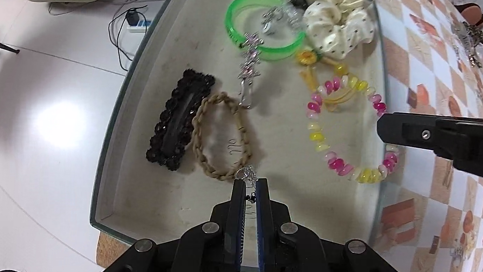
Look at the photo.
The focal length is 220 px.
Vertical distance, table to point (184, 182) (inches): 0.0
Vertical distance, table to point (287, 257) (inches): 3.6
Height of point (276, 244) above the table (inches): 3.4
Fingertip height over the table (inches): 1.2
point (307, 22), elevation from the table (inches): 0.6
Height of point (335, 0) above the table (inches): 1.0
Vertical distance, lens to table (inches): 6.5
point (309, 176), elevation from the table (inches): 0.0
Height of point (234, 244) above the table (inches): 3.3
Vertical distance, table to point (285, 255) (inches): 3.5
